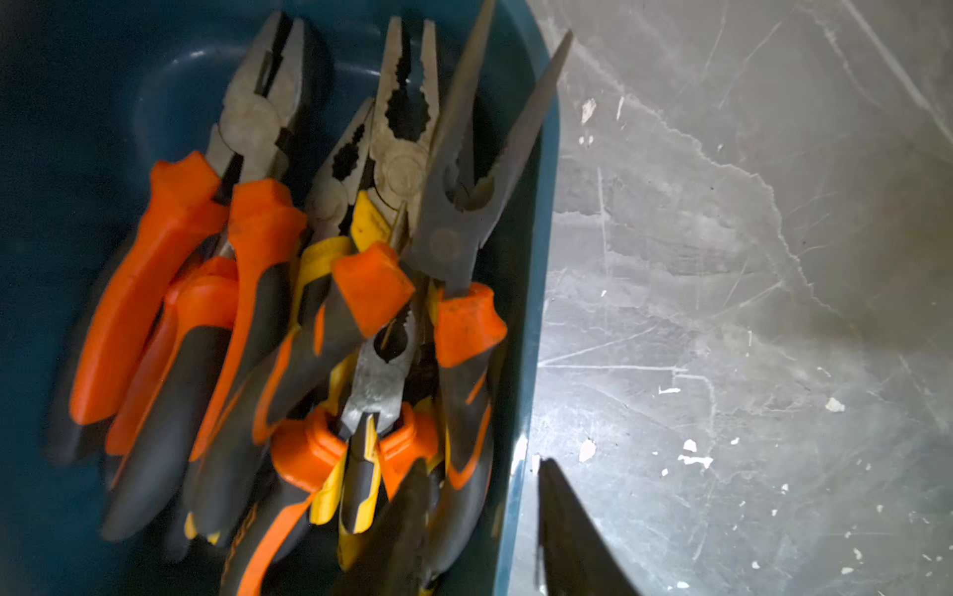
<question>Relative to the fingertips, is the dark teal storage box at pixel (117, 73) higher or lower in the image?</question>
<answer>higher</answer>
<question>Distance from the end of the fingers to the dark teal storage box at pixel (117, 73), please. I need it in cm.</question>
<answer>17.7</answer>
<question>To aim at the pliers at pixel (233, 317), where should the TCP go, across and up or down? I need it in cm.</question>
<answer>left by 8.5, up by 2.8</answer>
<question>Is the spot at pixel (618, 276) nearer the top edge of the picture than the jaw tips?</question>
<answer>yes</answer>
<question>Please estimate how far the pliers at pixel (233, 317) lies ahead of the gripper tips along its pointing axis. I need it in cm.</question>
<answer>3.6</answer>
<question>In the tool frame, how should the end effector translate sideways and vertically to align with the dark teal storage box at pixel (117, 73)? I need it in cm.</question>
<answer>left by 12.7, up by 9.8</answer>
